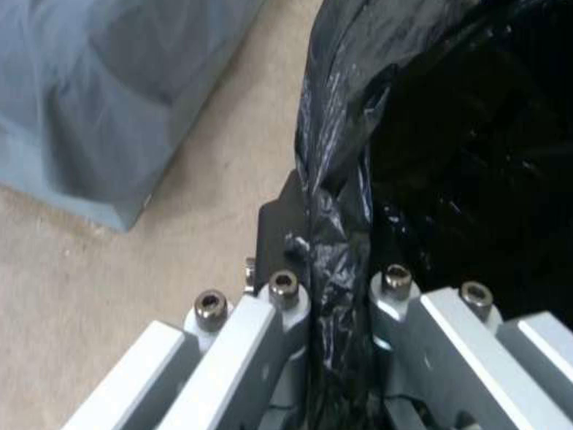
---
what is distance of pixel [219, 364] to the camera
around 0.075 meters

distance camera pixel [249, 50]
around 0.816 meters

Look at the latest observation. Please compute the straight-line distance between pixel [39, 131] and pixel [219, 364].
around 0.444 meters

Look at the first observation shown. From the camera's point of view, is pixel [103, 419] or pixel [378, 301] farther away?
pixel [378, 301]

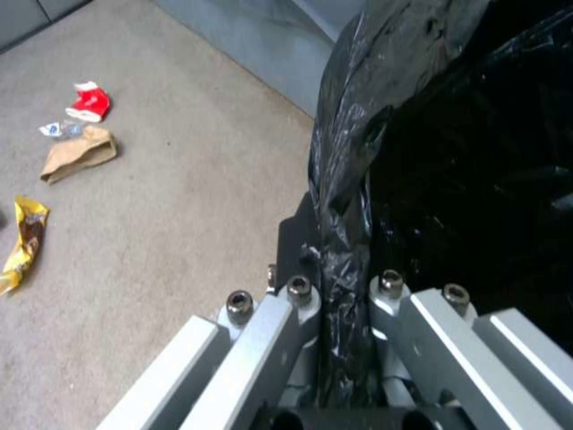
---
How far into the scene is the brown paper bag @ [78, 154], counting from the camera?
around 0.722 meters

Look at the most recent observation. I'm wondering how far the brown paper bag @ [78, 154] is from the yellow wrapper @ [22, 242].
around 0.189 meters

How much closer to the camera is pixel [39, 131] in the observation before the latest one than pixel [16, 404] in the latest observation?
0.076 meters

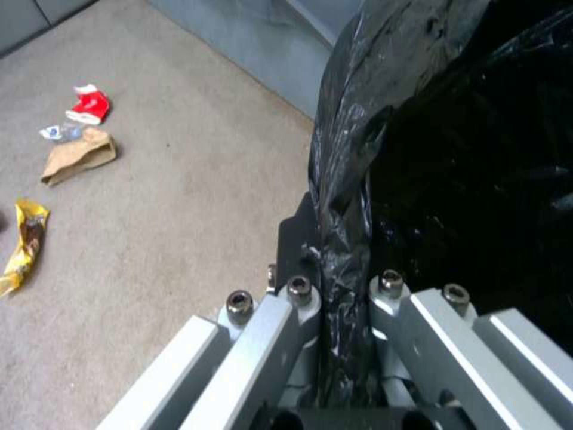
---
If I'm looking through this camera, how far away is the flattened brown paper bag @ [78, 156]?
around 0.730 meters

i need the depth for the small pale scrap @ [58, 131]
around 0.849 meters

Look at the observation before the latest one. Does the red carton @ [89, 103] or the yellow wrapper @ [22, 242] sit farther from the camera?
the red carton

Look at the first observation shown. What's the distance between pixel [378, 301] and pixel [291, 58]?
around 0.736 meters

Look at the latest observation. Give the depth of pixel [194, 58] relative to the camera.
around 0.936 meters

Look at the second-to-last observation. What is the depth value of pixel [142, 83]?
around 0.910 meters

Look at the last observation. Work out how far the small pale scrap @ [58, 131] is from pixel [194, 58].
around 0.429 meters

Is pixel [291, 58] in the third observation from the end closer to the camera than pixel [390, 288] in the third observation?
no

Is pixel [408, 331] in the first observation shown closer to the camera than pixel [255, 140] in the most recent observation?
yes

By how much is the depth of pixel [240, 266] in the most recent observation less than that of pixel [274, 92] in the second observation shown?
0.222 meters

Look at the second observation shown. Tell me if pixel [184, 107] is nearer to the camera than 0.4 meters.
no

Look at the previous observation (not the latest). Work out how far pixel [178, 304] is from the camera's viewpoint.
around 0.517 meters

